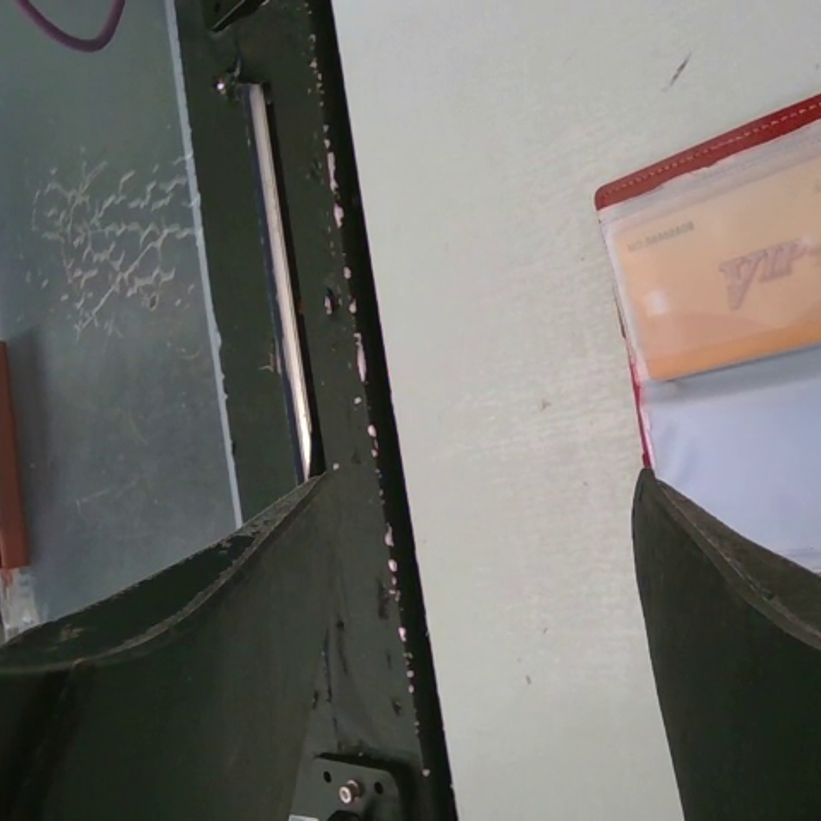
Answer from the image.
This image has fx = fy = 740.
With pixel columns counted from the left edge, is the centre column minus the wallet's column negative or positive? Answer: negative
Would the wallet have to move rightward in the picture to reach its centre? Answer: no
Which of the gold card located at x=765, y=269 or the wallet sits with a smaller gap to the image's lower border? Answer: the wallet
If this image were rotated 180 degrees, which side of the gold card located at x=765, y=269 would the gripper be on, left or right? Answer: right
